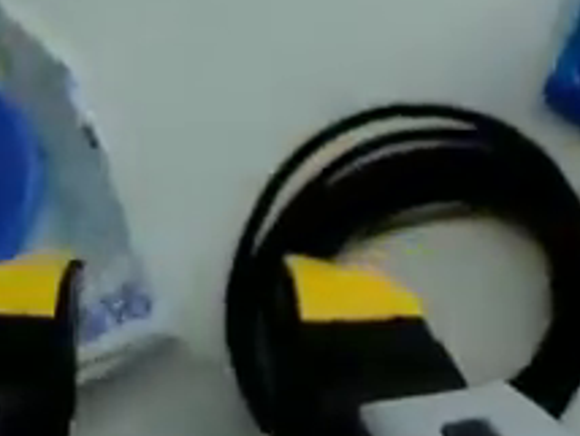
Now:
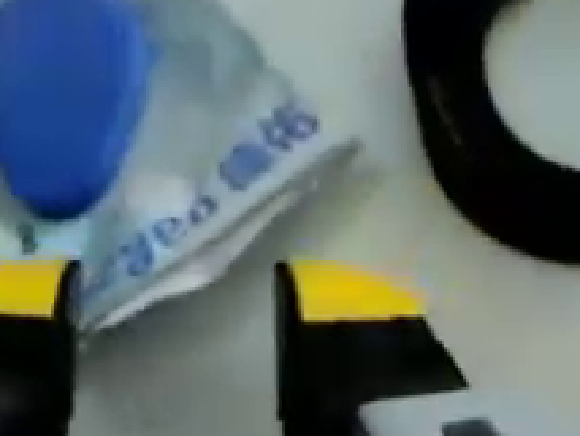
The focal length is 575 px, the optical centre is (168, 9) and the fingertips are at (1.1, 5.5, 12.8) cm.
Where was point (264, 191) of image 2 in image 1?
[96, 352]
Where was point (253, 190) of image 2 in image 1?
[88, 348]
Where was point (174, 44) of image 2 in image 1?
[61, 193]
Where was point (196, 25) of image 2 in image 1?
[82, 182]
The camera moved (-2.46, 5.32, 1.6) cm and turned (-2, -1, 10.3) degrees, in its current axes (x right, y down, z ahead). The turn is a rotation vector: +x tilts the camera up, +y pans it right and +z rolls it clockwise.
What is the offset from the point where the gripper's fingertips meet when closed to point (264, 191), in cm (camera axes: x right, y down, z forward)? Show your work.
In image 1: (96, 352)
Lens distortion: too large to triangulate
Depth ≈ 13.1 cm
Right of the camera ≈ 2.3 cm
Down from the camera ≈ 4.4 cm
Offset = (right, down, depth) − fingertips = (2.3, 4.4, 13.1) − (1.1, 5.5, 12.8) = (1.2, -1.1, 0.3) cm
Between the fingers? maybe
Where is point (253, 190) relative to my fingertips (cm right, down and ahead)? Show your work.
In image 1: (88, 348)
Lens distortion: too large to triangulate
Depth ≈ 13.3 cm
Right of the camera ≈ 2.1 cm
Down from the camera ≈ 4.4 cm
Offset = (right, down, depth) − fingertips = (2.1, 4.4, 13.3) − (1.1, 5.5, 12.8) = (1.0, -1.1, 0.5) cm
Between the fingers? maybe
